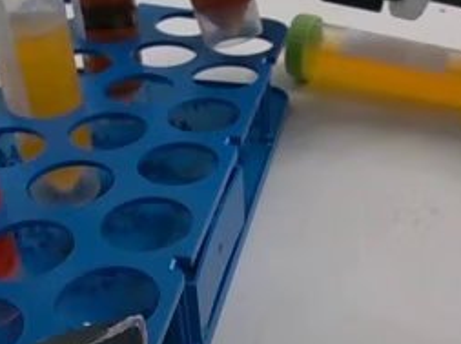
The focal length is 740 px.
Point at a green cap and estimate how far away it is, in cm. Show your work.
Position in the image: (303, 48)
Edges: (290, 75), (312, 15)
Span in pixels = √((312 − 290)² + (75 − 15)²) = 64 px
Actual span ≈ 3.2 cm
Depth = focal length × actual span ÷ span in pixels = 740 × 3.2 ÷ 64 = 37.0 cm
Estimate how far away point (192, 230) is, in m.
0.220
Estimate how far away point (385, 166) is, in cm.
33.2
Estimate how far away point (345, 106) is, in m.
0.375
